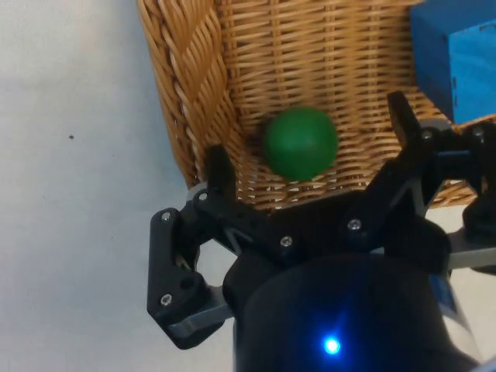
**Question:** Let's figure out how wide the green ball is. No need to be exact. Tell me briefly.
**Answer:** Something like 0.04 m.

**Question:** Which is more close to camera, the blue cube or the green ball? Answer in a sentence.
**Answer:** Pretty sure it's the blue cube.

**Question:** Between the green ball at column 300, row 143 and the blue cube at column 457, row 60, how far is it? No need to be exact. Tell me briefly.
**Answer:** Just about 0.09 m.

